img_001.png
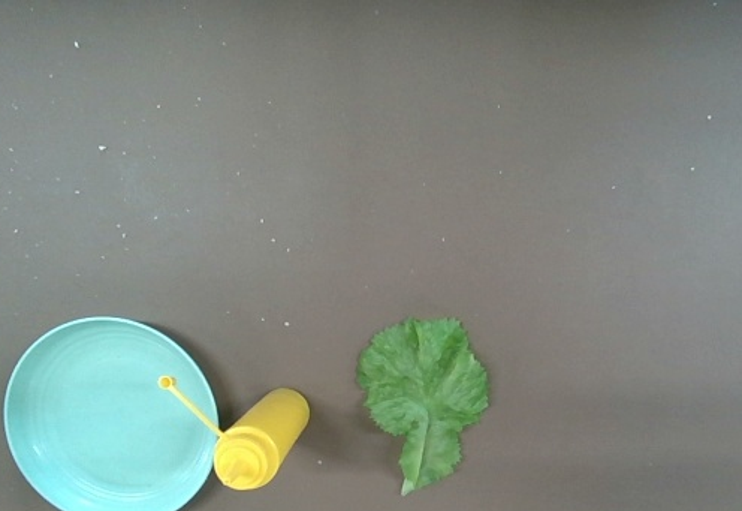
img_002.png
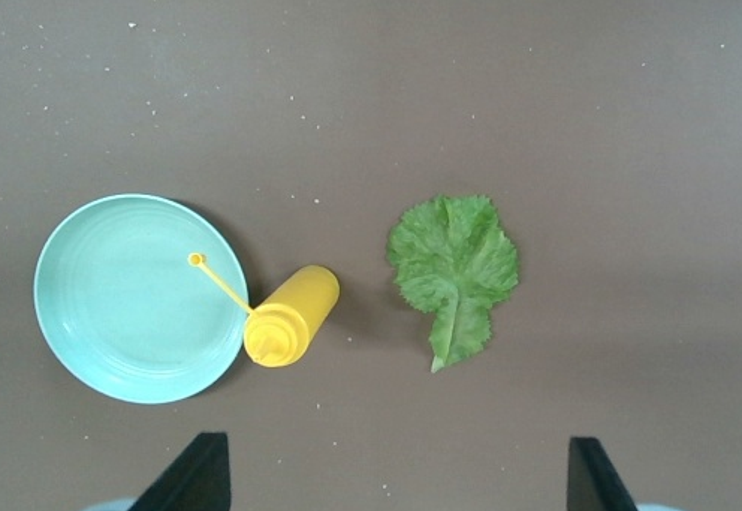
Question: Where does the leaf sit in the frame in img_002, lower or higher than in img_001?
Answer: Higher

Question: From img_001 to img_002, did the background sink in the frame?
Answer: No

